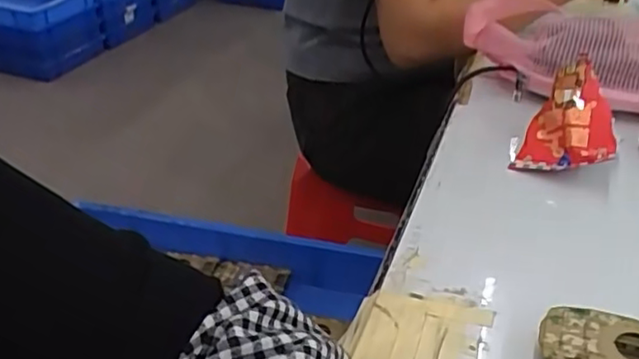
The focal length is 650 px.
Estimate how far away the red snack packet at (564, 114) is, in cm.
56.0
